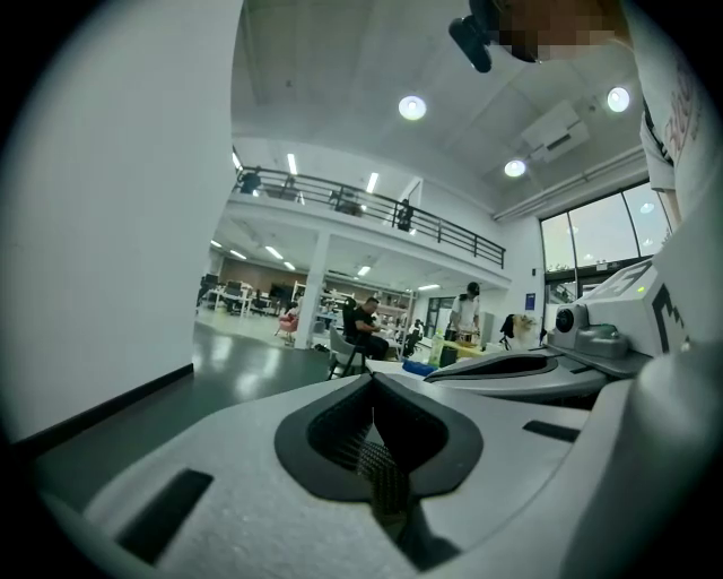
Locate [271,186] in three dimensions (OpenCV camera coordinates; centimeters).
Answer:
(-233.2, -252.3, 348.9)

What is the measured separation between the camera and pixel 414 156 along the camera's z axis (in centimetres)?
409.6

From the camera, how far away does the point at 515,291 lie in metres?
4.188

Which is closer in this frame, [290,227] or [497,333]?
[290,227]

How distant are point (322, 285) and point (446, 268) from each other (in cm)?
317.3

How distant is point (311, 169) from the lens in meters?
5.545

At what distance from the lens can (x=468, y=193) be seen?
14.670 feet

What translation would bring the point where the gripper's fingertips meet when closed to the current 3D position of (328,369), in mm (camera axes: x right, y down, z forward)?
(-604, 1176, 2331)

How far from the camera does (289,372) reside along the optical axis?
2.001 metres

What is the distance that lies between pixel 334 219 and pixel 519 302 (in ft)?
17.851

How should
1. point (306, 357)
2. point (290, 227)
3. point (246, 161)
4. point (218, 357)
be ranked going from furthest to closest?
point (246, 161) → point (290, 227) → point (306, 357) → point (218, 357)

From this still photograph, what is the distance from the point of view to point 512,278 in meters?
4.364

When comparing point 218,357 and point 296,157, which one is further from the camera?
point 296,157

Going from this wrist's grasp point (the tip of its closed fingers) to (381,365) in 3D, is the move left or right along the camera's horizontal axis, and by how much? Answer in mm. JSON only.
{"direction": "right", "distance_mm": 62}

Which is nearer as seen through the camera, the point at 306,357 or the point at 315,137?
the point at 306,357

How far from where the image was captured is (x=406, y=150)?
13.204 ft

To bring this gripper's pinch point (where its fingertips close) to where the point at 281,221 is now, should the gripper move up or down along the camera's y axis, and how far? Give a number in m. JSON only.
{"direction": "up", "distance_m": 1.458}

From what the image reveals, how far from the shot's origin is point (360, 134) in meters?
3.728

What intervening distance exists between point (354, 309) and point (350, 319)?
0.218 meters

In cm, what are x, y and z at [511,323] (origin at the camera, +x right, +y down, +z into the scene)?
(400.0, 97.2, 387.4)

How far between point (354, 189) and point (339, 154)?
2462 millimetres

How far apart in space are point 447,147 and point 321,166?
4.344 meters

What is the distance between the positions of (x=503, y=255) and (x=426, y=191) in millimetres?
3236

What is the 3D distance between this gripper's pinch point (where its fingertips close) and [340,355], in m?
1.855

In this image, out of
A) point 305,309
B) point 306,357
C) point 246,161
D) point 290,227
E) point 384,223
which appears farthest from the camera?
point 246,161

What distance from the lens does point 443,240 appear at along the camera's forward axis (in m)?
4.212

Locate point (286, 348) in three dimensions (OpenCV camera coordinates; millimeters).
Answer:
(-1521, 1130, 2950)
